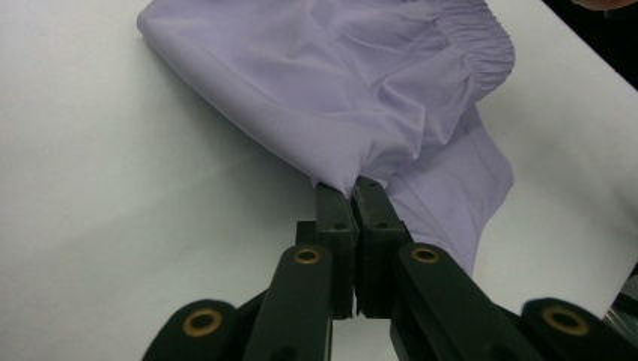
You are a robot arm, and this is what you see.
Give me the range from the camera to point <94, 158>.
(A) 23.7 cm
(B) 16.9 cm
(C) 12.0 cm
(B)
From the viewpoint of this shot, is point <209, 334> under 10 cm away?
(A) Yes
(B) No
(A)
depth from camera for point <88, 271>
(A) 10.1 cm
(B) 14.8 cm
(B)
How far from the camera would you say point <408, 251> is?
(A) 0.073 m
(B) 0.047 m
(A)
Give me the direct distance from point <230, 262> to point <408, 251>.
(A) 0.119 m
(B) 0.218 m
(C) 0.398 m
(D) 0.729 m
(A)
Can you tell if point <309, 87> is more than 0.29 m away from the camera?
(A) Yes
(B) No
(B)
